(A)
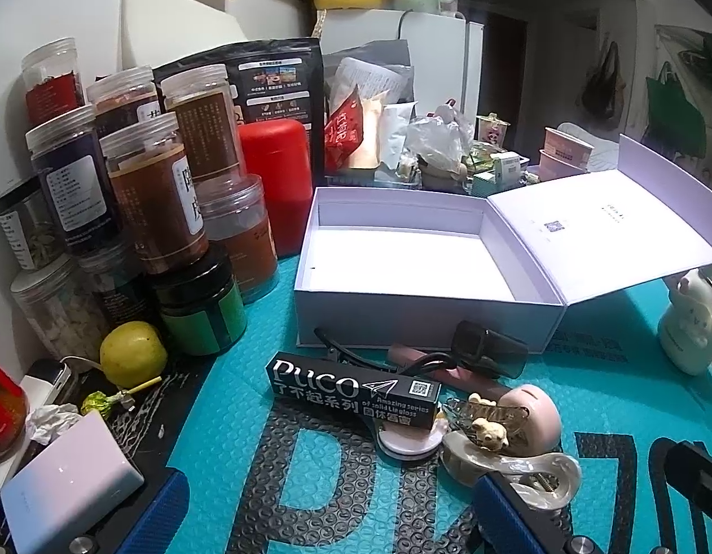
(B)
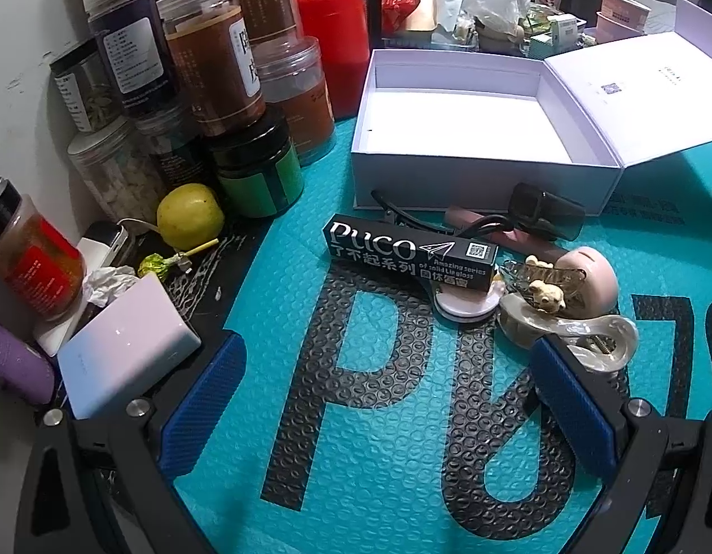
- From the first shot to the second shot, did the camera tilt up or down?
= down
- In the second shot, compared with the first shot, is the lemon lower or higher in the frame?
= higher
